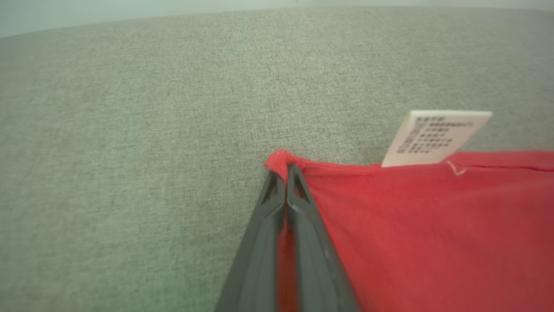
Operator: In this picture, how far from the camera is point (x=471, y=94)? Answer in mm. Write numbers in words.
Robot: One hundred twenty-seven millimetres
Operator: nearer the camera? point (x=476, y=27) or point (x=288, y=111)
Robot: Point (x=288, y=111)
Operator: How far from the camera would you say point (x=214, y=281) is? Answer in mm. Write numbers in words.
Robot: Seventy-six millimetres
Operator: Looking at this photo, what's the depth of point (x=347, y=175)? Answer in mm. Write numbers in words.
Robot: One hundred millimetres
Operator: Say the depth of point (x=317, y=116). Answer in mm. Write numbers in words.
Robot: One hundred twelve millimetres
